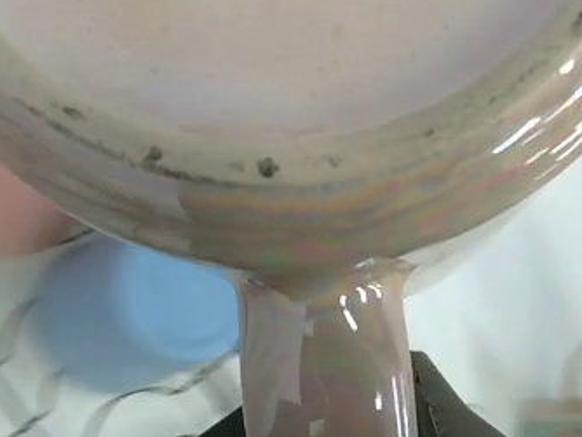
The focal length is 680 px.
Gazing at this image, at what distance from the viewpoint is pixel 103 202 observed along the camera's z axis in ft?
0.249

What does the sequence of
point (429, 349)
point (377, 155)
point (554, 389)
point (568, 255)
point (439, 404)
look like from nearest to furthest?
point (377, 155) → point (439, 404) → point (429, 349) → point (554, 389) → point (568, 255)

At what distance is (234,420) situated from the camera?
0.101 m

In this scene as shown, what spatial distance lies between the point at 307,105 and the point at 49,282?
1.116 ft

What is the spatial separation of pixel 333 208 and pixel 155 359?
22.2 cm

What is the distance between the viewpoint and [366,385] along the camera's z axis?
3.13 inches

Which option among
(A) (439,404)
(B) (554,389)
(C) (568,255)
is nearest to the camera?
(A) (439,404)

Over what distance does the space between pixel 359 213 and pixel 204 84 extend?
0.069 ft

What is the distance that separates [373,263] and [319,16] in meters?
0.027

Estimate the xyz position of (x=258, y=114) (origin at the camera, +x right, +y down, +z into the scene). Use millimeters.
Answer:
(-3, -11, 72)

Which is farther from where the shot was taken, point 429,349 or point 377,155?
point 429,349

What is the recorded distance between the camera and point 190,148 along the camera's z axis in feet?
0.234

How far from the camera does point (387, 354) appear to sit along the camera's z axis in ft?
0.264

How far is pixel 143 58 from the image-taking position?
2.96 inches

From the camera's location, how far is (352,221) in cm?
7.2

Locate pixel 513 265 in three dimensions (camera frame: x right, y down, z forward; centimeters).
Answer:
(19.5, 4.1, 58.3)

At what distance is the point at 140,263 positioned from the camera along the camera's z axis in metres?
0.276

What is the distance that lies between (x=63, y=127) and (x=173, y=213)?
0.046 feet

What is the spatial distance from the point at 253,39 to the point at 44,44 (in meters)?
0.022

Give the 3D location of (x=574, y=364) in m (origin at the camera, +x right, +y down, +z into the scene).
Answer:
(0.257, 0.132, 0.588)

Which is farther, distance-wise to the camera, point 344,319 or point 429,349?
point 429,349

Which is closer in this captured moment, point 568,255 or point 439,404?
point 439,404

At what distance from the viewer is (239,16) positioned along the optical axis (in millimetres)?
75
